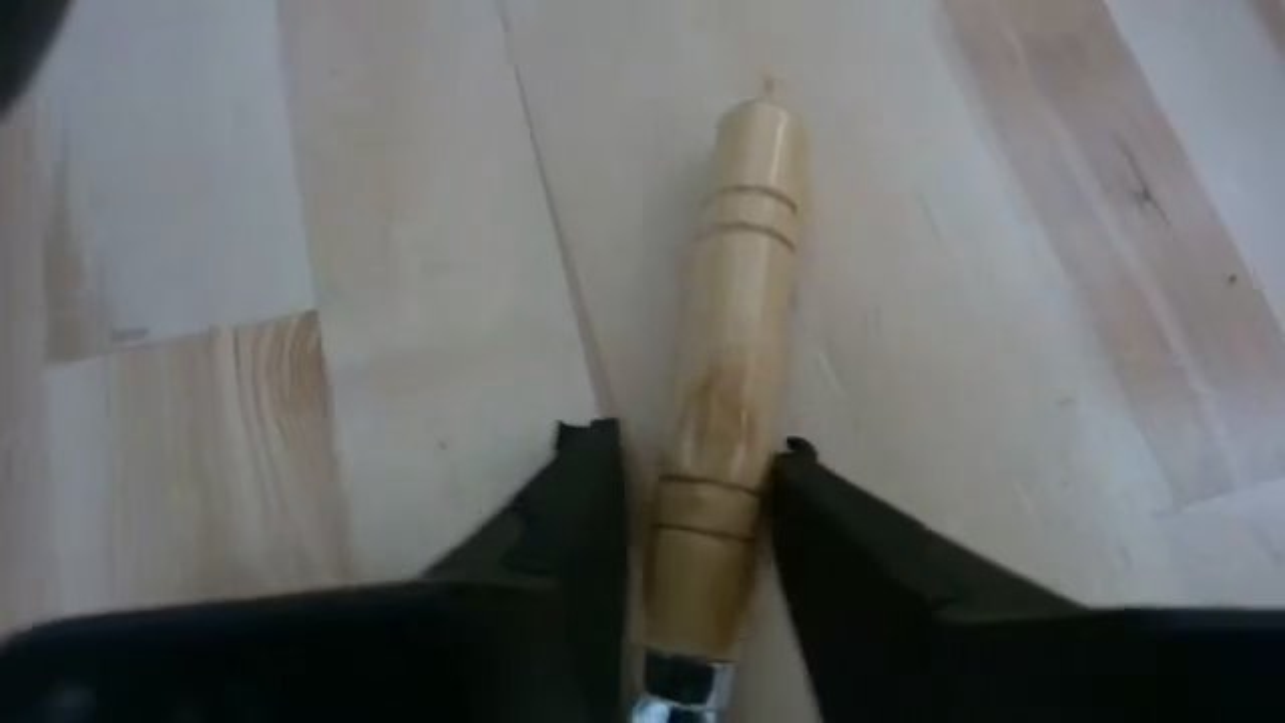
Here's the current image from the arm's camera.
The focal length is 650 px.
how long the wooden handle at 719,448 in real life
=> 7.7 cm.
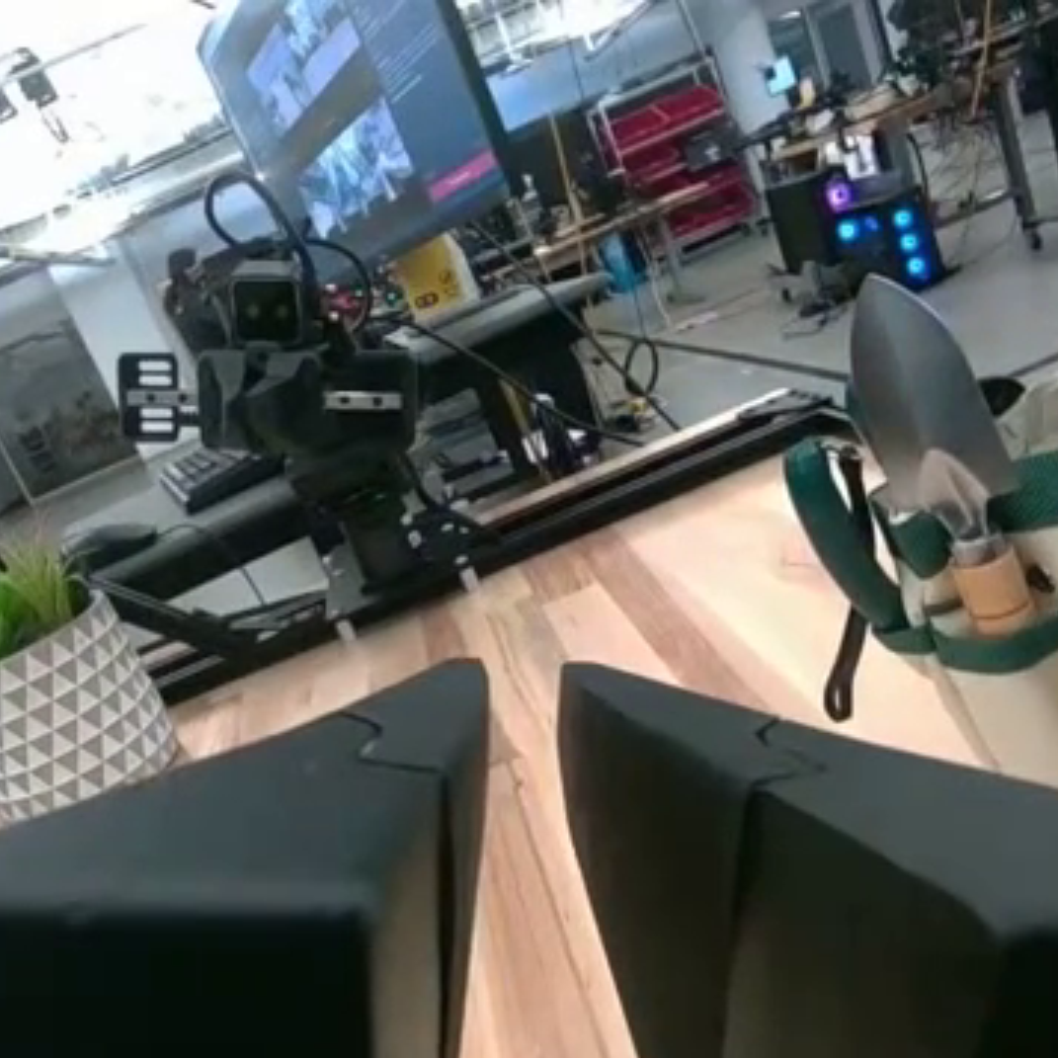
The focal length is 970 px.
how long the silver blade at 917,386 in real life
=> 7.4 cm.
